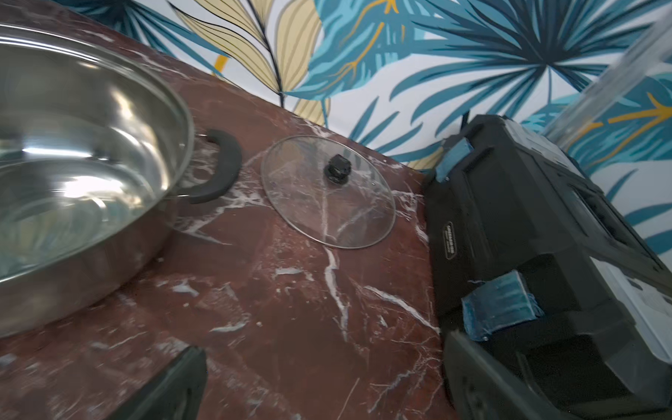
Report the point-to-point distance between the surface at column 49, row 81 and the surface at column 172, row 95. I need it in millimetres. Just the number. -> 125
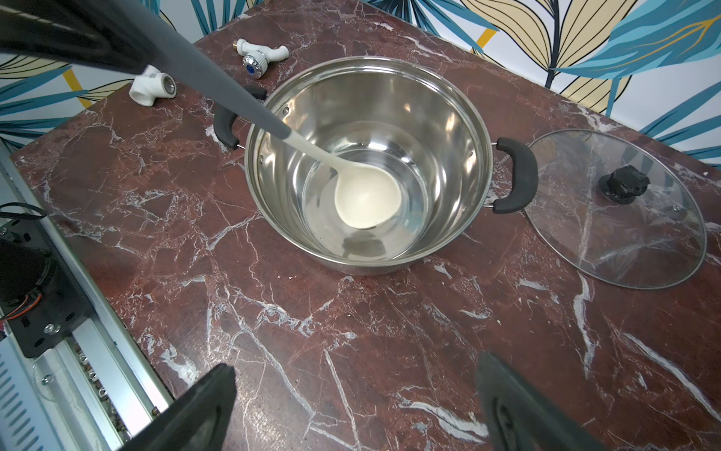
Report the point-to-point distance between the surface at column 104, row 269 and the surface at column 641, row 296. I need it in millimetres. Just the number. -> 697
